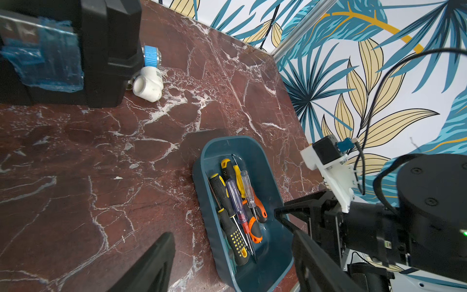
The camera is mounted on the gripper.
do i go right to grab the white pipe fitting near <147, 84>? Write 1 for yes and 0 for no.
0
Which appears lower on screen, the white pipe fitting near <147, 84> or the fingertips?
the fingertips
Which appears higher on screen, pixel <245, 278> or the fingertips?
the fingertips
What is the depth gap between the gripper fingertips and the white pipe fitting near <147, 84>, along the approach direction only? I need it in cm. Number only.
22.6
